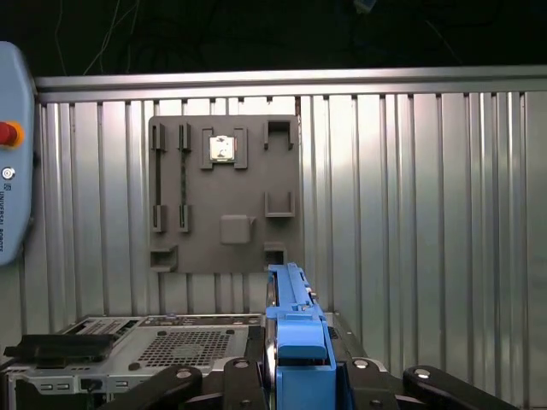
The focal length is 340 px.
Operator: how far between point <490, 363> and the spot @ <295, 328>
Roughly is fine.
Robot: 50 cm
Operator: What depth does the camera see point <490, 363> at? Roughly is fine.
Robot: 48 cm
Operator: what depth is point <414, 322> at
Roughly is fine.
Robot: 48 cm
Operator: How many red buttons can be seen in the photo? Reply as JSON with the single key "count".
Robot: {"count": 1}
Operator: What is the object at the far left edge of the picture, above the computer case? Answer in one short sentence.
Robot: It is a light blue robot control pendant.
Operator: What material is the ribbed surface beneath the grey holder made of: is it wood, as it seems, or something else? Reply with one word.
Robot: Metal
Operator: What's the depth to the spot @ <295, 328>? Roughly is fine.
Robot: 12 cm
